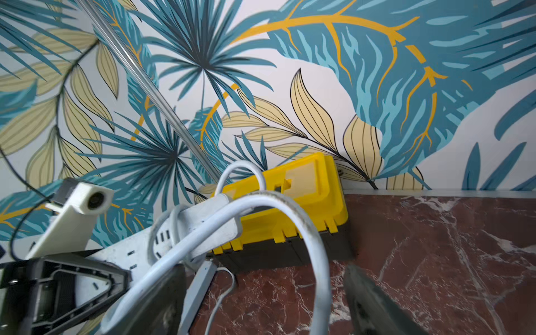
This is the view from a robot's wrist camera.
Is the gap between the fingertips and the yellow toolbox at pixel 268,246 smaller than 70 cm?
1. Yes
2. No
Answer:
1. Yes
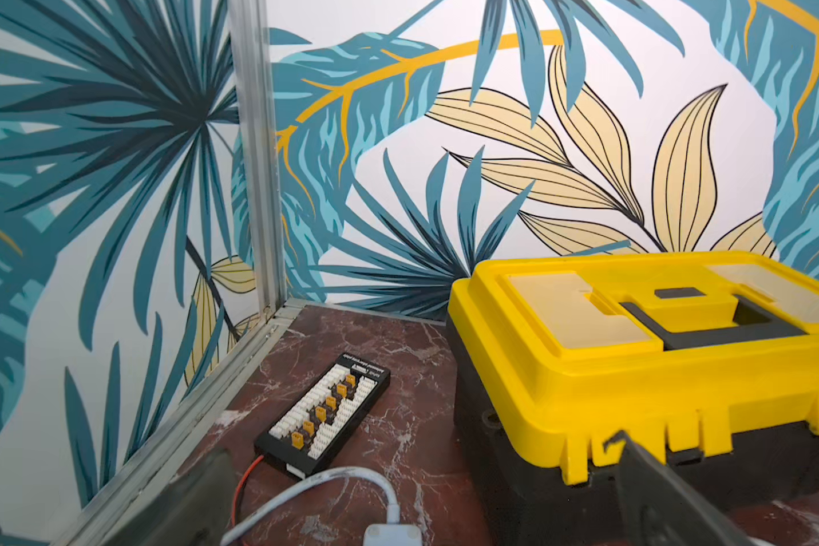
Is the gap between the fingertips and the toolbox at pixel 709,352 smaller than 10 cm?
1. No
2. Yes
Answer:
1. No
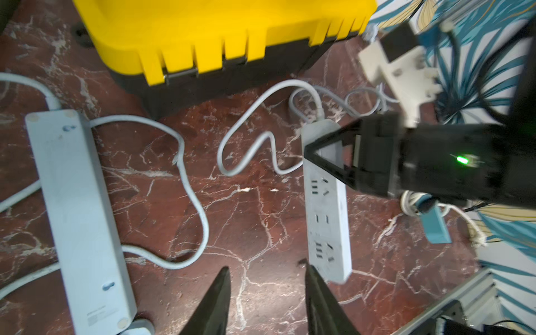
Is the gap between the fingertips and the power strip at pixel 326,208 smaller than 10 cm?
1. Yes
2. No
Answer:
2. No
